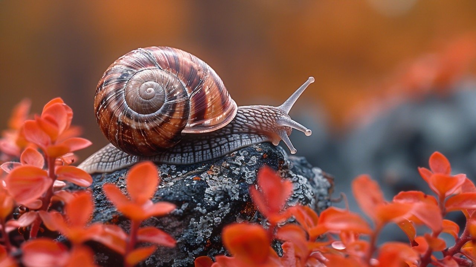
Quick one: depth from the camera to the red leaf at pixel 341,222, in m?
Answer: 0.10 m
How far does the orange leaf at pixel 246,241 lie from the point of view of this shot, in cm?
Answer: 9 cm
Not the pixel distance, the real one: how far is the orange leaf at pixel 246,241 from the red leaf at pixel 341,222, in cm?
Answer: 2 cm
